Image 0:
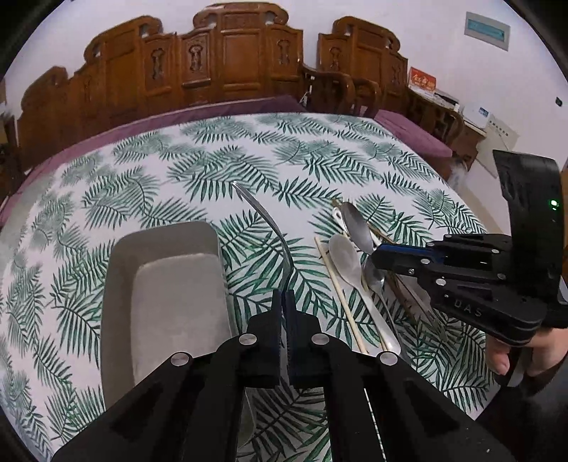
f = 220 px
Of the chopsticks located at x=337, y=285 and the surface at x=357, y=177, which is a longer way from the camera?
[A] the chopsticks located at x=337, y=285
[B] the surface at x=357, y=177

B

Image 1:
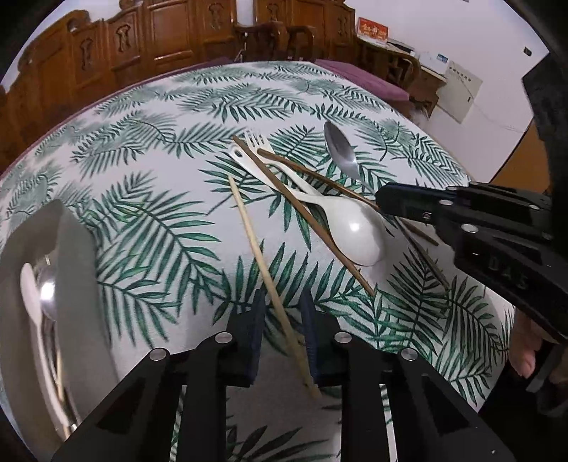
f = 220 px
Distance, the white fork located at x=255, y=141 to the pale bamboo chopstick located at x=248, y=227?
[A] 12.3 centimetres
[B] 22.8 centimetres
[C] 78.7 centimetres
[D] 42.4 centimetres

A

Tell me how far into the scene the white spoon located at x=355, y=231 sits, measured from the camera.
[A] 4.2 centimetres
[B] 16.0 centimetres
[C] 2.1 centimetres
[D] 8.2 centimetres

B

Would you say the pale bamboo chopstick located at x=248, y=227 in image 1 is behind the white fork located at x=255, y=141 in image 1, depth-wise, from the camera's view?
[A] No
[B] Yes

A

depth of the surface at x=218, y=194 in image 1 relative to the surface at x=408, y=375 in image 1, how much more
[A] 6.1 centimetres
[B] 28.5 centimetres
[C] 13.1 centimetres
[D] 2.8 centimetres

C

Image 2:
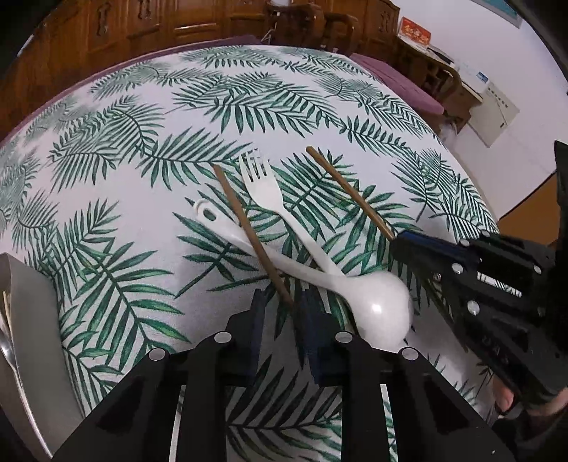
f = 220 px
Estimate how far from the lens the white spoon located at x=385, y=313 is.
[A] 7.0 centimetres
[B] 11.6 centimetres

B

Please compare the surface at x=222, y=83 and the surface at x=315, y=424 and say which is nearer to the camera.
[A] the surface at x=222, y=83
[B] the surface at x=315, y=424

B

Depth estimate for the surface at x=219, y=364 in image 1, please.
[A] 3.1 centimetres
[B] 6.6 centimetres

B

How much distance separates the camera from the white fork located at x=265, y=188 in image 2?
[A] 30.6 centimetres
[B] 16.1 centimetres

B

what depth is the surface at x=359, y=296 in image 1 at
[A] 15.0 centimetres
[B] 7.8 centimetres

A

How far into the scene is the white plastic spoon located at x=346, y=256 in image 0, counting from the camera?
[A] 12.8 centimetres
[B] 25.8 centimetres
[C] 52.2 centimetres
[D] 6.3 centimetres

B

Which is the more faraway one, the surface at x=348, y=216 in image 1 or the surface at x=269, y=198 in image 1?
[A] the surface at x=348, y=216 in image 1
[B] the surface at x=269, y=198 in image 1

B

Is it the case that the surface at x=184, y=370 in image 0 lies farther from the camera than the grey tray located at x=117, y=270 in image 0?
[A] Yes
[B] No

B

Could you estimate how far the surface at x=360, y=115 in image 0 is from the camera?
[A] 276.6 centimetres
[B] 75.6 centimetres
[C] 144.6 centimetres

B

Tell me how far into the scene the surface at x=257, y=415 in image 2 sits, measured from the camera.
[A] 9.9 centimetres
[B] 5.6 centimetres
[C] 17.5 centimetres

A

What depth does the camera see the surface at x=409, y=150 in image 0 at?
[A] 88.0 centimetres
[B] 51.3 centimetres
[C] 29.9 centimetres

B

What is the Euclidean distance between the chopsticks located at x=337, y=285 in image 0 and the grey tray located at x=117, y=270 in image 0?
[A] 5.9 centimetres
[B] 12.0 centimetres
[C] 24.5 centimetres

C

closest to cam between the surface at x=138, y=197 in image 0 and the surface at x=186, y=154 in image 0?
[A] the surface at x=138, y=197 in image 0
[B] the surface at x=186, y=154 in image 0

A

